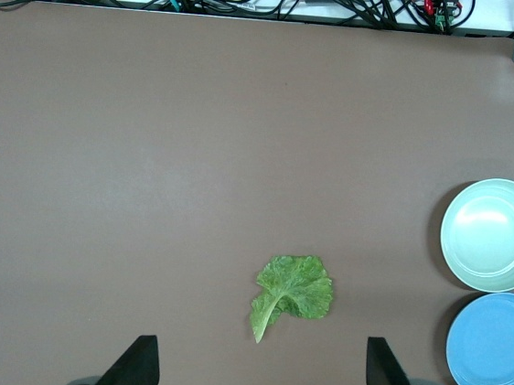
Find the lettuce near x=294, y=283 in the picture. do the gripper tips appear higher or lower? Lower.
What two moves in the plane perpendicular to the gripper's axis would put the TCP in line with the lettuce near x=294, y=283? Right by 27 mm, then down by 79 mm.
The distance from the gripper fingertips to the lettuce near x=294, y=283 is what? 449 mm.
